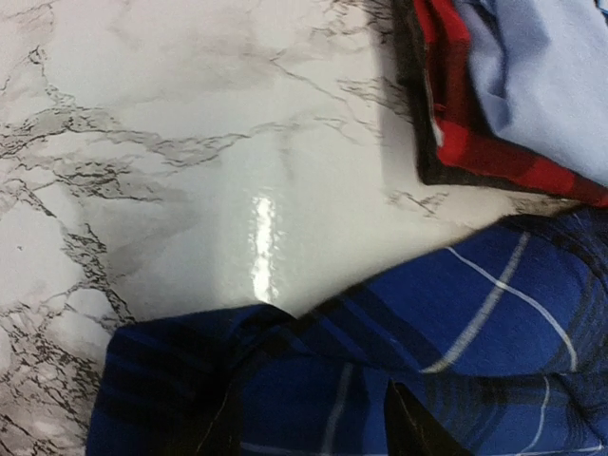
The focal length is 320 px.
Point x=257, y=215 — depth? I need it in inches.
4.6
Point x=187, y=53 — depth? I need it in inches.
4.6
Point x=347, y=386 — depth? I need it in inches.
4.3
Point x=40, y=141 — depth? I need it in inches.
3.7
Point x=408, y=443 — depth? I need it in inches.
2.8
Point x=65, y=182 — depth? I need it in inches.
3.8
